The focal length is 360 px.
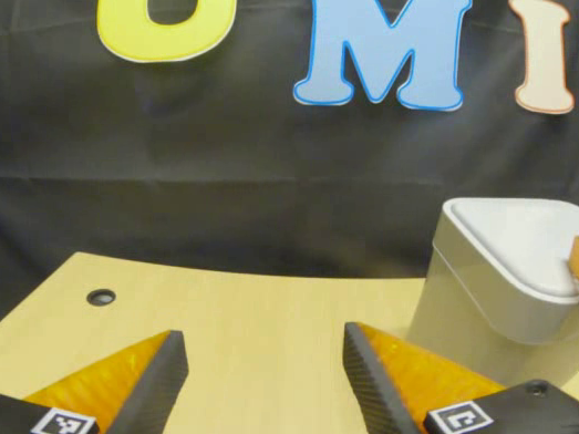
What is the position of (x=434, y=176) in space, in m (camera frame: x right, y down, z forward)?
(0.346, -0.100, 0.787)

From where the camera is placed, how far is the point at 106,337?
52.4cm

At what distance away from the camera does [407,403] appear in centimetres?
9.2

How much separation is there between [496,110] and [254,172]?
620 mm

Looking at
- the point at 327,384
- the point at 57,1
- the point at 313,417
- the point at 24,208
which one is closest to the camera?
the point at 313,417

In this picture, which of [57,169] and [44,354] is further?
[57,169]

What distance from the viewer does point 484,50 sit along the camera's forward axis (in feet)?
2.214

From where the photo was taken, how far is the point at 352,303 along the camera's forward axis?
0.678 meters

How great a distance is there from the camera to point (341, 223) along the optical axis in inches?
32.08

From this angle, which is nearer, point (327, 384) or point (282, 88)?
point (327, 384)

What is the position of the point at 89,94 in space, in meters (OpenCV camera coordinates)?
(-0.449, -0.303, 0.657)

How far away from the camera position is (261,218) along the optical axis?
79.8cm

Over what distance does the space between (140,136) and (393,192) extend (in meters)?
0.591

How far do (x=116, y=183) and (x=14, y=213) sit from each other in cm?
35.2

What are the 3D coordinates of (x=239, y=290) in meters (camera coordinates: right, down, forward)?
(-0.098, 0.170, 0.697)

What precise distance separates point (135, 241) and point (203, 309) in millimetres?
297

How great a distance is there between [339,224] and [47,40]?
868mm

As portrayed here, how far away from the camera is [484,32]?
0.658 m

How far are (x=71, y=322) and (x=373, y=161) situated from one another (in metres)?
0.725

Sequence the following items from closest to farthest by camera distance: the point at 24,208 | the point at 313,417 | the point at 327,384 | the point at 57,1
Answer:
the point at 313,417 < the point at 327,384 < the point at 57,1 < the point at 24,208

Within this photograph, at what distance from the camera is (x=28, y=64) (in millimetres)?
607

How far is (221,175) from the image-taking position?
75.4 centimetres

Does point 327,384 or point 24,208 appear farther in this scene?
point 24,208
